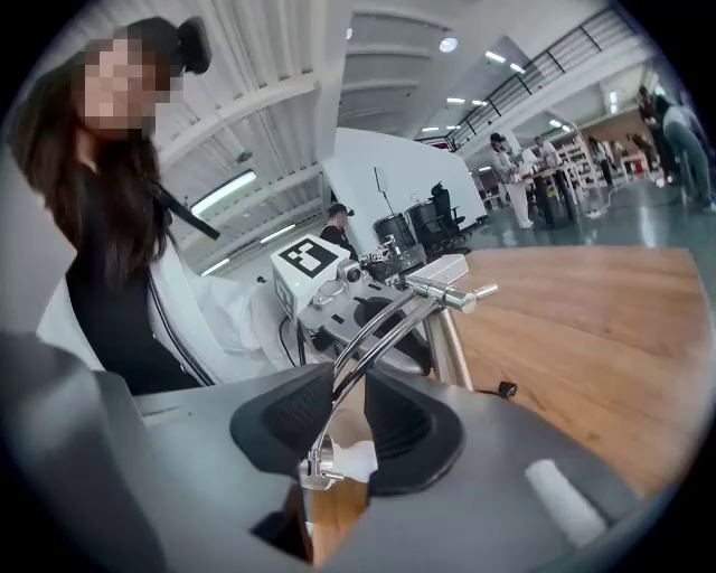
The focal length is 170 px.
1. How far into the scene is the spot at (448, 165), counting from the camera? (in centimeters) Just the number.
363
2. Let me know the depth of the spot at (322, 216). (in centimeters) Just the number.
526
3. Depth estimate for the spot at (463, 274), please. (in centimeters) Just the number.
69
